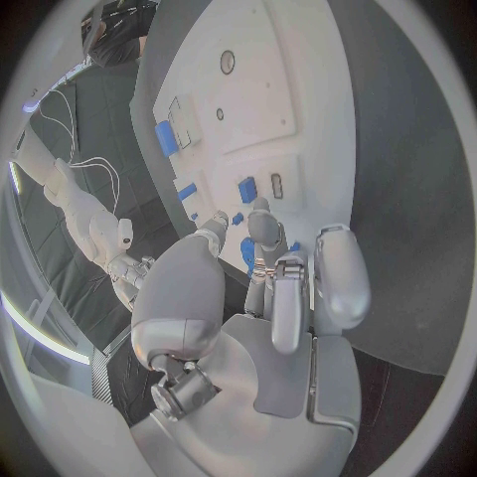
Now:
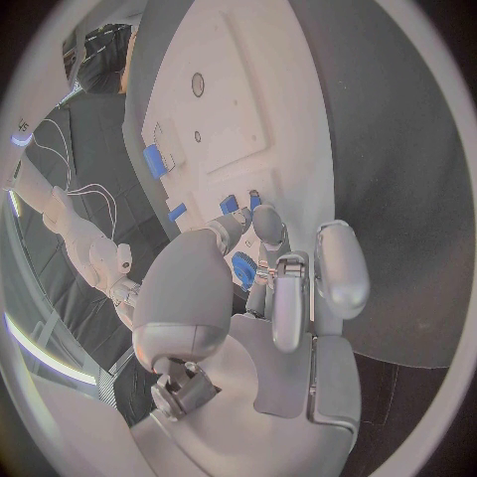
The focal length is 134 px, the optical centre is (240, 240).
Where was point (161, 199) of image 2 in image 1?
[168, 179]
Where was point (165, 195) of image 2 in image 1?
[173, 175]
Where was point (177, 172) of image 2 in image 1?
[190, 150]
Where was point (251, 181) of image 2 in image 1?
[274, 164]
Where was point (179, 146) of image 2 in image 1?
[196, 123]
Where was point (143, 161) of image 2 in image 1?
[152, 139]
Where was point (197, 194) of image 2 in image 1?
[210, 174]
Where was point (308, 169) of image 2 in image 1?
[332, 160]
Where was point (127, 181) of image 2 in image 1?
[132, 160]
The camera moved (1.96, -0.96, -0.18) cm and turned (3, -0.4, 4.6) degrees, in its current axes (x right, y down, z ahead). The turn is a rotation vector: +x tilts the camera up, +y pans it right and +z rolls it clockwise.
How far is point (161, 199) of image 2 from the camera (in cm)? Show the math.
In image 1: (168, 179)
Lens distortion: too large to triangulate
Estimated depth ≈ 41.6 cm
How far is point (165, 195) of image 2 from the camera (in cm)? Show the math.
In image 1: (173, 175)
Lens distortion: too large to triangulate
Estimated depth ≈ 36.6 cm
